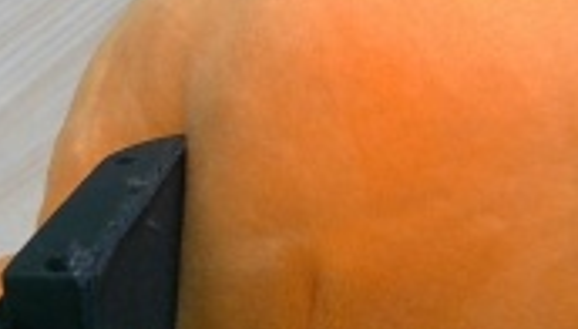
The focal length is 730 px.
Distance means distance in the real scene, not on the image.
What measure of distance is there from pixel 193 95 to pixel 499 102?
0.116 ft

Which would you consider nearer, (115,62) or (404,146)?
(404,146)

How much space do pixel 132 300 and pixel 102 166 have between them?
1.8 cm

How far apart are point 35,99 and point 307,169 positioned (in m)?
0.173

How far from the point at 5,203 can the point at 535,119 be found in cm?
16.3

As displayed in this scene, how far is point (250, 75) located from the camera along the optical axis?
3.18 inches

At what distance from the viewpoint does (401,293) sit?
7.3 centimetres

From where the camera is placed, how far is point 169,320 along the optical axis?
8.2 centimetres

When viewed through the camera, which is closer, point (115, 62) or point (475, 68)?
point (475, 68)

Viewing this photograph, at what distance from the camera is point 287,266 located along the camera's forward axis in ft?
0.253

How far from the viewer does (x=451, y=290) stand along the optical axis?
2.85 inches

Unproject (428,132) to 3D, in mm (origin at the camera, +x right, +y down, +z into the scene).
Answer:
(14, -3, 74)

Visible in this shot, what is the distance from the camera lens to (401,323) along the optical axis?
2.89 inches

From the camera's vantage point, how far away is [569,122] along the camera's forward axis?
0.242 feet

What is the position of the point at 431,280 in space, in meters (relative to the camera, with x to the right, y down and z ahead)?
(0.014, 0.012, 0.073)

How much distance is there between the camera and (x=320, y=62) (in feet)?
0.255

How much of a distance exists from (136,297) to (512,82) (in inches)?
1.71

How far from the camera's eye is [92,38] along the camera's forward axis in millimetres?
247

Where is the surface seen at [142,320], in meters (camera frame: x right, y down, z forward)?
(-0.014, 0.016, 0.075)
